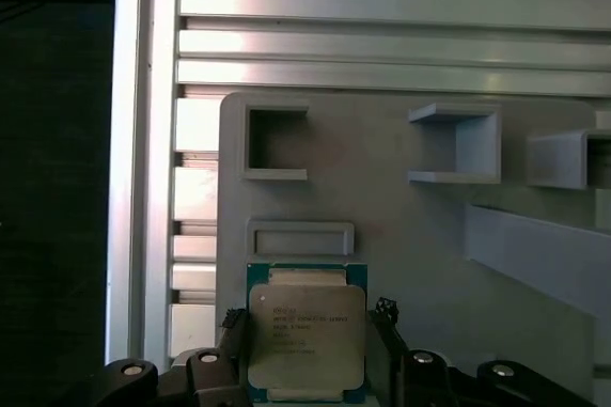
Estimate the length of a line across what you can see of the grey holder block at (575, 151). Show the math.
Actual size ≈ 2.8 cm
Endpoints: (575, 131), (575, 188)
Size in the image = 188 − 131 = 57 px
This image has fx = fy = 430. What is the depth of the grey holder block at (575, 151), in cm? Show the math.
Distance from the camera = focal length × actual size / size in the image = 430 × 2.8 / 57 = 21.1 cm
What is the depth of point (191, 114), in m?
0.25
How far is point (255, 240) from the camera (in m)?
0.23
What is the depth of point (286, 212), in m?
0.24
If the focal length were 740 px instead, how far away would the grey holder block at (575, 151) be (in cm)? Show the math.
Distance from the camera = focal length × actual size / size in the image = 740 × 2.8 / 57 = 36.4 cm
